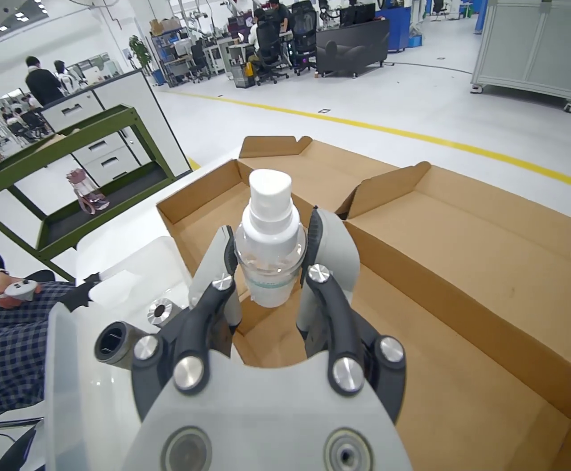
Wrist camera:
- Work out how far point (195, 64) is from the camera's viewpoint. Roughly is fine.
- Around 527cm.
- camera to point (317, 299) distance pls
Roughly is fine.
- Around 8cm.
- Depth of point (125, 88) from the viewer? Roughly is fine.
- Around 164cm.
